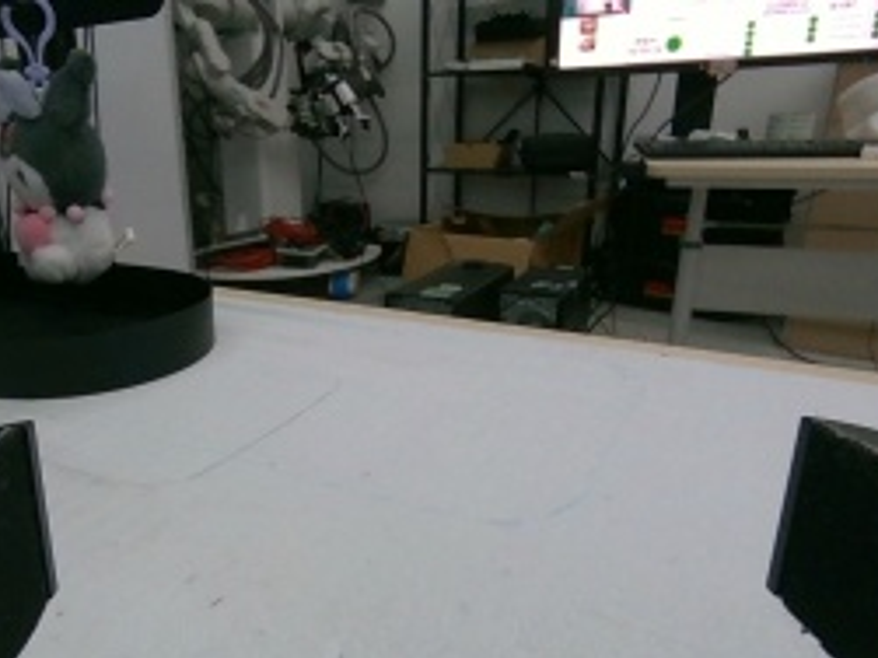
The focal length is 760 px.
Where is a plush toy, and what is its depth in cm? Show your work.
Location: (54, 155)
Edge pixels: (40, 81), (73, 282)
Apparent size = sqrt((73 - 40)^2 + (282 - 81)^2) = 204 px
True size: about 11.1 cm
Distance from the camera = focal length * true size / apparent size = 760 * 11.1 / 204 = 41.4 cm
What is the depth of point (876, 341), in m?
2.100
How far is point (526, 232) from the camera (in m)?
2.675
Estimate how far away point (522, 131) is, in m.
3.130
